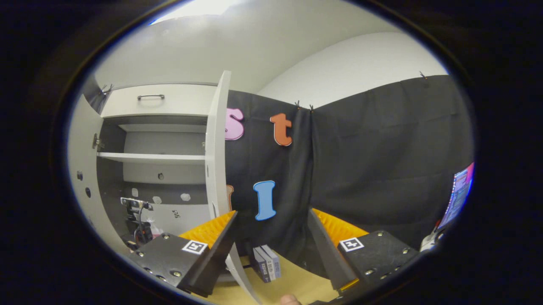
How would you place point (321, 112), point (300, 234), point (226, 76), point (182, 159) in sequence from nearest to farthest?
point (226, 76), point (182, 159), point (300, 234), point (321, 112)

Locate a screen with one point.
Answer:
[460, 190]

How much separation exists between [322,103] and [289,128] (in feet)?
1.796

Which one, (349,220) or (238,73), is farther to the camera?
(238,73)

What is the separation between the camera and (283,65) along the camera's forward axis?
1.615 meters

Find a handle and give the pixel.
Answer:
(150, 97)

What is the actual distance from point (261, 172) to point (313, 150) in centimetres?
46.9

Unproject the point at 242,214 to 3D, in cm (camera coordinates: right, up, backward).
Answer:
(-17.3, -39.5, -70.4)

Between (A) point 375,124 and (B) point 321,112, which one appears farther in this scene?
(B) point 321,112

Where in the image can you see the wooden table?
(296, 280)

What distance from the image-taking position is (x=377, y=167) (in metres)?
0.615

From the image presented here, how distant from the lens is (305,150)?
962mm

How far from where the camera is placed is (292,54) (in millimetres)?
1356

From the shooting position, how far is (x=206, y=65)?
135.8 centimetres

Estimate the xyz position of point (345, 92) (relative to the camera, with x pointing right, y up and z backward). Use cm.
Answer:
(67.9, 65.1, -97.1)

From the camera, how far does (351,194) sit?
2.333 feet

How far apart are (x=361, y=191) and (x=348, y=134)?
17.17 inches

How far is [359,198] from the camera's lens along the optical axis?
655 millimetres

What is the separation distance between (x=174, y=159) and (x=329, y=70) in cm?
166.6

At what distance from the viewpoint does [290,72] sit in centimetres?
165.8
